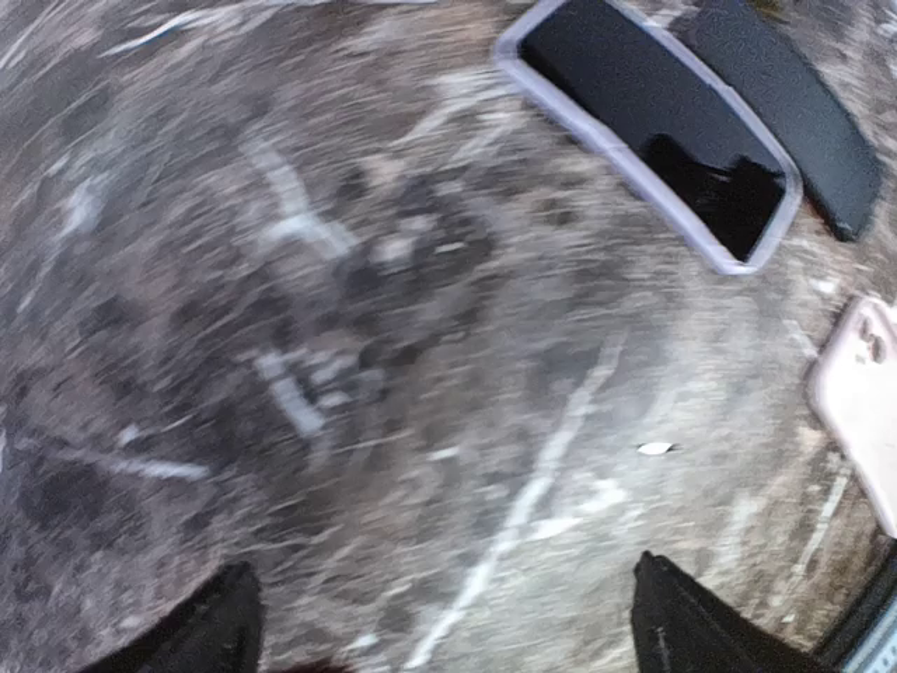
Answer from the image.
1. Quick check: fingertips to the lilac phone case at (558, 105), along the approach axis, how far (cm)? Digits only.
14.4
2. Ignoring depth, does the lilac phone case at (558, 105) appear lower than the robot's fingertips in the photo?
no
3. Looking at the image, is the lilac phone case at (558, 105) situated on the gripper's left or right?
right
